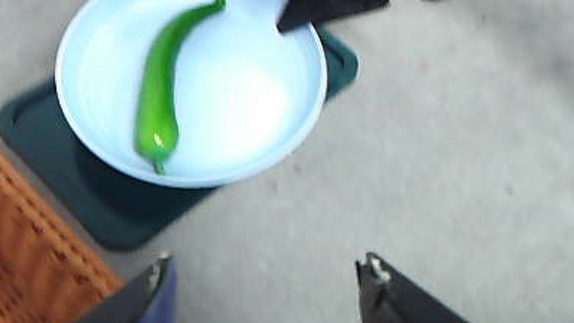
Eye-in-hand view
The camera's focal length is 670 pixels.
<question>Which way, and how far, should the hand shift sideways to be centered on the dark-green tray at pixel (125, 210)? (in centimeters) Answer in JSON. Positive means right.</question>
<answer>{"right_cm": -10.4}</answer>
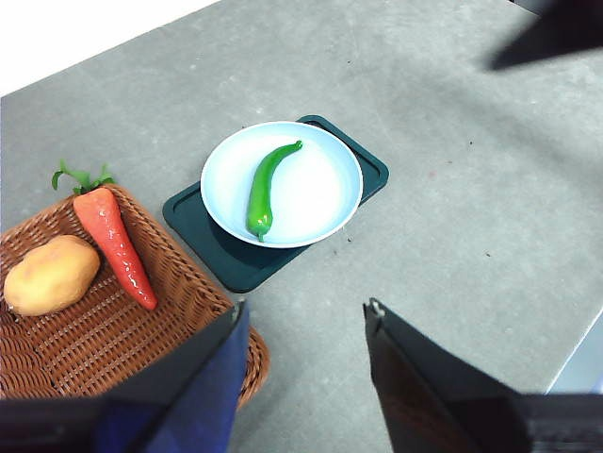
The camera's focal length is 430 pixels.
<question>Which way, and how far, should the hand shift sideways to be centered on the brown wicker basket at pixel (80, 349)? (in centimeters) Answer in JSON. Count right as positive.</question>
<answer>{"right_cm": -22.6}</answer>
